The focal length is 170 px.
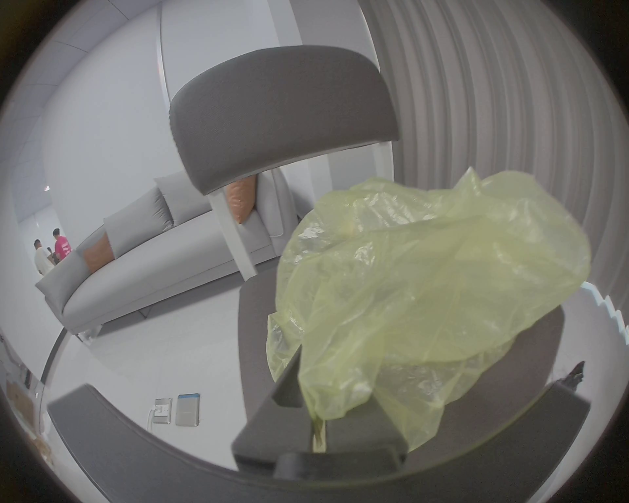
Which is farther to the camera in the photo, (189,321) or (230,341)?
(189,321)

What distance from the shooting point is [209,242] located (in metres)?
0.771

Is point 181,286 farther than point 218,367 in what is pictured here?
Yes

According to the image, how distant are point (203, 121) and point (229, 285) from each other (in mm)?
1029

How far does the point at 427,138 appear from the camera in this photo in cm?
117.1

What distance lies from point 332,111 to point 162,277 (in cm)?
109.6

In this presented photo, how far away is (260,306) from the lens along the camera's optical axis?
0.228 meters

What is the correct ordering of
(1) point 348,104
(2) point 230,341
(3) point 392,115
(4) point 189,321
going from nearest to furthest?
(1) point 348,104, (3) point 392,115, (2) point 230,341, (4) point 189,321

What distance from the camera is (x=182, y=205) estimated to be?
1017mm

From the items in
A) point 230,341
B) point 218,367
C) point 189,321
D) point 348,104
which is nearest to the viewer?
point 348,104

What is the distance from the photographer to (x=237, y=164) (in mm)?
214

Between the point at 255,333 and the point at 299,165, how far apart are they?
0.945 meters

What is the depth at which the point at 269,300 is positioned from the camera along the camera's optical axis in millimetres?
234

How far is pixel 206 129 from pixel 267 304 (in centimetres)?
26.1

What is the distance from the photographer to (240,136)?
198 millimetres

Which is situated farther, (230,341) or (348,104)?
(230,341)

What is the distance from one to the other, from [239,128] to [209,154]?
0.183ft

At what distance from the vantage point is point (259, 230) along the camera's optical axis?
811 mm

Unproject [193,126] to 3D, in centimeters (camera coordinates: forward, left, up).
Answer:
(16.8, 16.7, 17.3)

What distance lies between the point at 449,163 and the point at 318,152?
152.1 centimetres

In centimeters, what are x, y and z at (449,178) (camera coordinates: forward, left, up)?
(114.9, -116.2, 63.0)

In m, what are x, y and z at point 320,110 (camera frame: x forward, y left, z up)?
(0.214, -0.009, 0.217)

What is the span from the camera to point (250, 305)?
23.9 cm
